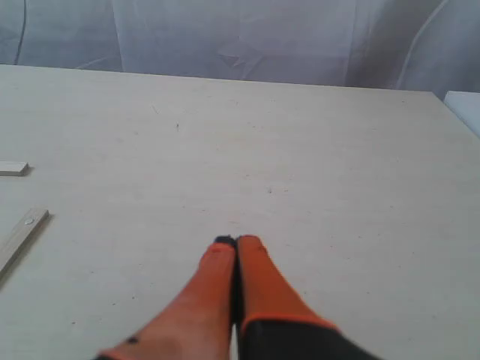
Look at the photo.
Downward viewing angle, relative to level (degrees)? 38
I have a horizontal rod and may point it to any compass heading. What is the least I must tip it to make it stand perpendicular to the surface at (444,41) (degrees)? 0
